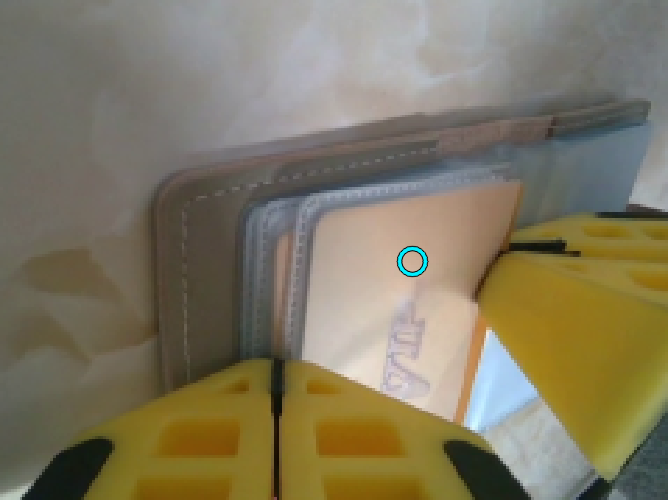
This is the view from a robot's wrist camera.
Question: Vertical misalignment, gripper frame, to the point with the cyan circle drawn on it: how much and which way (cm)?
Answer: 1.7 cm up in the wrist view.

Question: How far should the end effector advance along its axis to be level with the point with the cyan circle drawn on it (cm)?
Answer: Roughly 1.6 cm.

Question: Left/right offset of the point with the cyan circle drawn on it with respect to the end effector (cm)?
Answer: It's 2.6 cm right.

